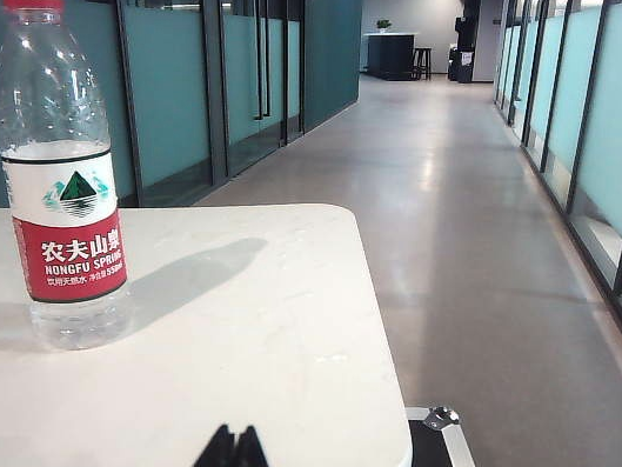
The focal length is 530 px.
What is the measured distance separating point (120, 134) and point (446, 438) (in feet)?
9.17

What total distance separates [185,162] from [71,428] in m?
3.67

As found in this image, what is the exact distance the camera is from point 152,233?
0.59m

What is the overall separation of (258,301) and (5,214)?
396 mm

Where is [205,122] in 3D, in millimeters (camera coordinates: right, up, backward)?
(-799, 834, -4019)

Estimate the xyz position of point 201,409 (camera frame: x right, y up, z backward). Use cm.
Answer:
(-6.3, -10.1, -30.5)

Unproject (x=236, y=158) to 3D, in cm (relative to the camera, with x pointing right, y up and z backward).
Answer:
(-62.1, 63.0, -446.1)

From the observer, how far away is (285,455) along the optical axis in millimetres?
272

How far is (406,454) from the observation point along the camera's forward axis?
0.907 ft

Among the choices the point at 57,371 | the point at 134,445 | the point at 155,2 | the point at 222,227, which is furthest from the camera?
the point at 155,2

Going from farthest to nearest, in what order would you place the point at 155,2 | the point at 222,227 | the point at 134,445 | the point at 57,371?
the point at 155,2 > the point at 222,227 > the point at 57,371 > the point at 134,445

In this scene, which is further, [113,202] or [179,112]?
[179,112]

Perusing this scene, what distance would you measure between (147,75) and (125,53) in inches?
10.39

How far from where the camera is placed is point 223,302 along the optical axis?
433 millimetres

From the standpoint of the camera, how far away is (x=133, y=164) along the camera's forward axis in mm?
3228

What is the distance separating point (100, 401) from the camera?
0.31 meters

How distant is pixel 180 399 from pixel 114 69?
9.951 feet

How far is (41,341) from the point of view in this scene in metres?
0.36

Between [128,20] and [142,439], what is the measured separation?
10.519 ft

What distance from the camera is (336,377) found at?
1.116ft

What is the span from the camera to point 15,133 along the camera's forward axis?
0.30 metres

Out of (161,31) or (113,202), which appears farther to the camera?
(161,31)

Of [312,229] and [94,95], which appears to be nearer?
[94,95]
